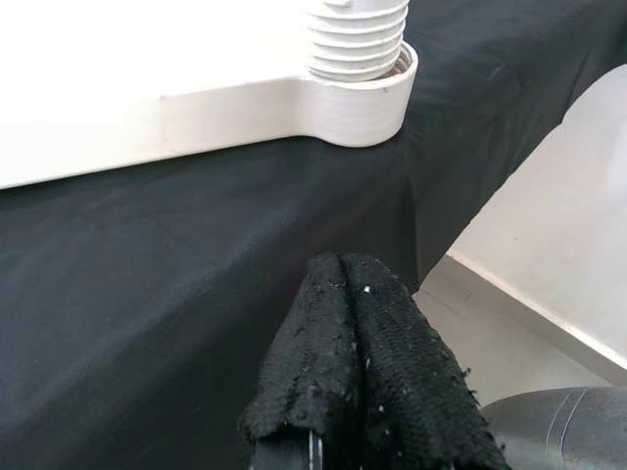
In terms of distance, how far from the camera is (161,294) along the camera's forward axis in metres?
0.177

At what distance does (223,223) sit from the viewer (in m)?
0.199

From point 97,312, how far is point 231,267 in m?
0.060

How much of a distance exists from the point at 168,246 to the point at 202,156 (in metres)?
0.065

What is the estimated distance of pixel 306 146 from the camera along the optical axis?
0.232 meters

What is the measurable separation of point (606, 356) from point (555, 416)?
0.747 meters

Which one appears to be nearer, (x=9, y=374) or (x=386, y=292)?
(x=386, y=292)

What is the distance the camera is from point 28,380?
156 millimetres

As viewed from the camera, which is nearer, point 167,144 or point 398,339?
point 398,339

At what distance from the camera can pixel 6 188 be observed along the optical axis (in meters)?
0.228

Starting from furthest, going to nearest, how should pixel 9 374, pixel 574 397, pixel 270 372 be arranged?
pixel 574 397
pixel 9 374
pixel 270 372

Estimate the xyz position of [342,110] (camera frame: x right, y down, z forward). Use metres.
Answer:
(0.013, -0.064, 0.208)

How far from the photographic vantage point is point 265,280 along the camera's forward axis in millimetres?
195

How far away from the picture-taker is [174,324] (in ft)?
0.576

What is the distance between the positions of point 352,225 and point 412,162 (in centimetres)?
5.8

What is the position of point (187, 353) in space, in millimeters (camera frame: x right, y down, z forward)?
(-58, 54, 178)

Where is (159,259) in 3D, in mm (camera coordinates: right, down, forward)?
(-75, 13, 188)

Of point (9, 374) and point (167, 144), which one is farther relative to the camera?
point (167, 144)

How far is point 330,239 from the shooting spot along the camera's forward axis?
0.702 ft

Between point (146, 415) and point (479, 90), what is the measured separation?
27.8 cm

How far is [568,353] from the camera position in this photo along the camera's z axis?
92.7 cm

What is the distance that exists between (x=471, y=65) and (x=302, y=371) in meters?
0.291

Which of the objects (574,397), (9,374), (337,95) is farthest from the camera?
(574,397)
